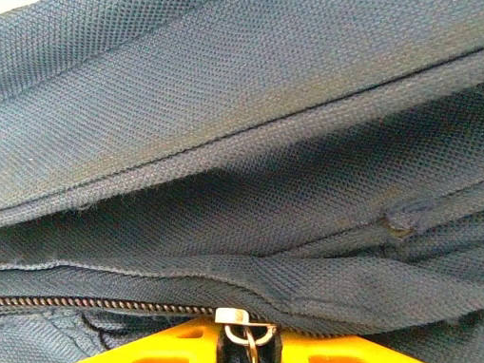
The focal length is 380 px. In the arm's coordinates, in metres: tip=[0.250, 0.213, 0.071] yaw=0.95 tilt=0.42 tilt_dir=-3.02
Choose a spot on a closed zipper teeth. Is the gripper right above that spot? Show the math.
Closed zipper teeth: at (64, 301)
Going straight down, the gripper lands at: (250, 330)
Offset right in the image ≈ -0.039 m
Offset up in the image ≈ 0.011 m
Image right, in the arm's axes = (cos(yaw), sin(yaw)) = (cos(0.95), sin(0.95)) = (0.582, 0.813)
Image up, in the arm's axes = (-sin(yaw), cos(yaw)) = (-0.813, 0.582)
Move = offset right * image right + offset up * image up = -0.039 * (0.582, 0.813) + 0.011 * (-0.813, 0.582) = (-0.032, -0.025) m
New position = tip + move = (0.250, 0.213) + (-0.032, -0.025) = (0.218, 0.188) m
Length of the move = sqrt((-0.032)^2 + (-0.025)^2) = 0.041 m
Lined up (within 0.02 m)? 0.041 >= 0.02, so no
